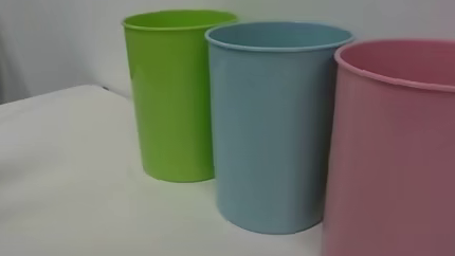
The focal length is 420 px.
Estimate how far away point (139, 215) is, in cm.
54.3
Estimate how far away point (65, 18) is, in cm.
107.4
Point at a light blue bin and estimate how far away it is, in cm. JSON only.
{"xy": [273, 104], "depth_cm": 42.0}
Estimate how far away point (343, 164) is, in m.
0.374
